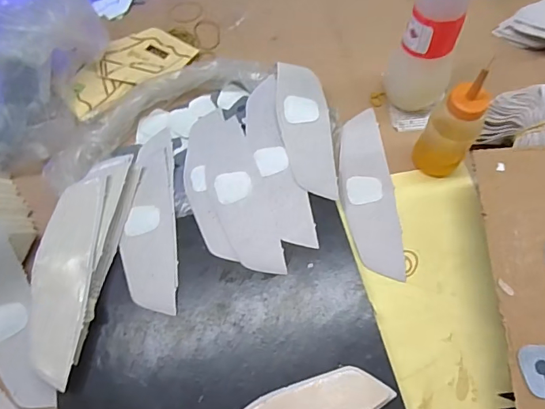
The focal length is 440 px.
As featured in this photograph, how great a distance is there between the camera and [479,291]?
0.43 m

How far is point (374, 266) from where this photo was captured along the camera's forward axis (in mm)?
446

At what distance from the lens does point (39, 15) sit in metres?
0.48

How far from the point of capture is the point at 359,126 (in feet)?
1.71

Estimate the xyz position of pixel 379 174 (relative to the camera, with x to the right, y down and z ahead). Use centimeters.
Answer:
(12.1, -3.4, 49.4)

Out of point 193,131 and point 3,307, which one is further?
point 193,131

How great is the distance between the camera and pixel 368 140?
1.686ft

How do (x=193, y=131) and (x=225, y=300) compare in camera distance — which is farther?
(x=193, y=131)

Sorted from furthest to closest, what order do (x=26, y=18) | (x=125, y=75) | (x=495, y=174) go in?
1. (x=125, y=75)
2. (x=26, y=18)
3. (x=495, y=174)

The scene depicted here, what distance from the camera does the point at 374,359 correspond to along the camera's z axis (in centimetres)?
39.8

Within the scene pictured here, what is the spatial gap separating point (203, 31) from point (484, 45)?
371mm

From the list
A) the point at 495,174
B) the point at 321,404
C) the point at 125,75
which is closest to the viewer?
the point at 321,404

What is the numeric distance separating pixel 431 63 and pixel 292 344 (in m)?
0.34

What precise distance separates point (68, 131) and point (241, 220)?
0.23 meters

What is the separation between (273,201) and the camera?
454 mm

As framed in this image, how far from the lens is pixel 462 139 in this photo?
42.3 centimetres

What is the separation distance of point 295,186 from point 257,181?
0.04 meters

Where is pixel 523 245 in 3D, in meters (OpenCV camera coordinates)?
(0.221, 0.036, 0.386)

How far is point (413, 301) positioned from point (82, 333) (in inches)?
12.41

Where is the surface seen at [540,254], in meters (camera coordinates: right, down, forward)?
(0.232, 0.043, 0.379)

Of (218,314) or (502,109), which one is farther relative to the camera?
(502,109)

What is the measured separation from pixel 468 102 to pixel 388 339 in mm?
231

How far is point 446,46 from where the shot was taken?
437 millimetres
